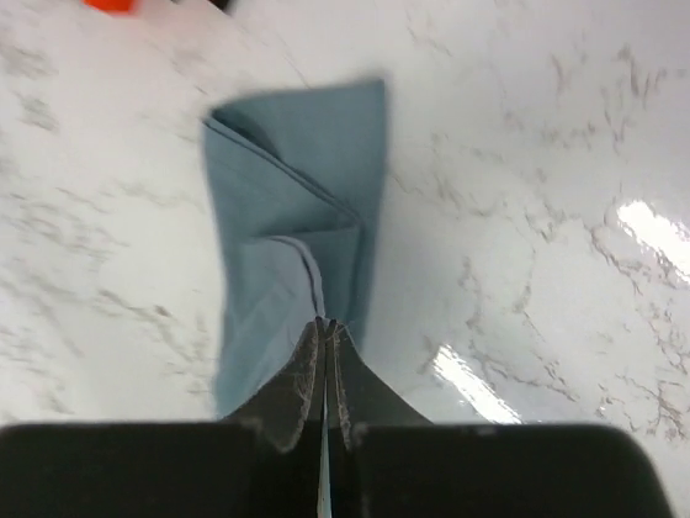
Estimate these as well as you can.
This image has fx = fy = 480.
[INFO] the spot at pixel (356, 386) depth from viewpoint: 9 cm
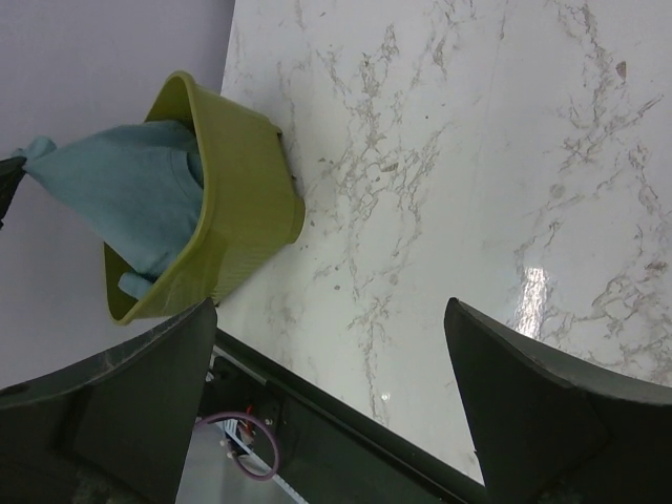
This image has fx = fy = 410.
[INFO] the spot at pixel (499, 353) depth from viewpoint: 10 cm
